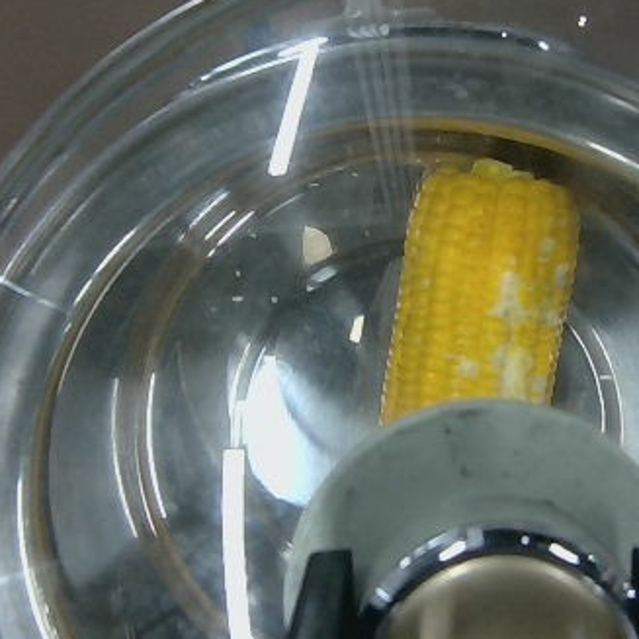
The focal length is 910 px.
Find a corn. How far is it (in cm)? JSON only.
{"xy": [491, 231], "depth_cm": 25.5}
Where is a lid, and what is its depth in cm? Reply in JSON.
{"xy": [143, 368], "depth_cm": 25.5}
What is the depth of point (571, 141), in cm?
22.0
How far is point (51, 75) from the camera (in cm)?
34.4
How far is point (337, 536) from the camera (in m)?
0.150
